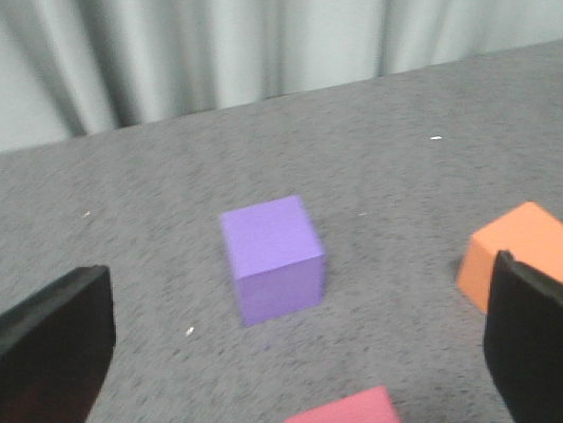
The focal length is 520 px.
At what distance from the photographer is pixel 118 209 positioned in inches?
18.73

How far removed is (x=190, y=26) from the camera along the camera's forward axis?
54.8cm

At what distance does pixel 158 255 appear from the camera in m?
0.44

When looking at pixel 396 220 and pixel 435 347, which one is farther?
pixel 396 220

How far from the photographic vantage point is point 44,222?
1.537ft

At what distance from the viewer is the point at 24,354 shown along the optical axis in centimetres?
7.7

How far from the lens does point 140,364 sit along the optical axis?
371 mm

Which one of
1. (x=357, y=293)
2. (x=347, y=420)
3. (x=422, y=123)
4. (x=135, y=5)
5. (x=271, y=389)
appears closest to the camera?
(x=347, y=420)

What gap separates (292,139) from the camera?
534 millimetres

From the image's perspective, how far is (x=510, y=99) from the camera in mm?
567

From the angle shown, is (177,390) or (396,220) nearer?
(177,390)

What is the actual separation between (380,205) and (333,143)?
3.75 inches

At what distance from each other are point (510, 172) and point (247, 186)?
25.1 cm

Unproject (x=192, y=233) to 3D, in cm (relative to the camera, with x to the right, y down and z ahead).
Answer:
(-7.7, 1.9, 45.1)

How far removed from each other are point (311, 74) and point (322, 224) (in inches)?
9.04

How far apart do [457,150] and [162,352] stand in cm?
33.4

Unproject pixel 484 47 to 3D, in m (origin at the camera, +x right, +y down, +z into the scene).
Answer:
(0.262, -0.211, 0.653)

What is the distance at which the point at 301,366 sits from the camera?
362mm

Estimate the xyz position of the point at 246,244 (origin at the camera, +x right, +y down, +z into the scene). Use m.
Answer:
(-0.024, 0.023, 0.362)

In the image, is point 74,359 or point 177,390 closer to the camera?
point 74,359

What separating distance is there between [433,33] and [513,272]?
56.3cm

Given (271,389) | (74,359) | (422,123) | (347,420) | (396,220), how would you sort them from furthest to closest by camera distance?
(422,123) > (396,220) > (271,389) > (347,420) > (74,359)

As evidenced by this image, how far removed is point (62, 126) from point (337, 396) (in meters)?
0.39
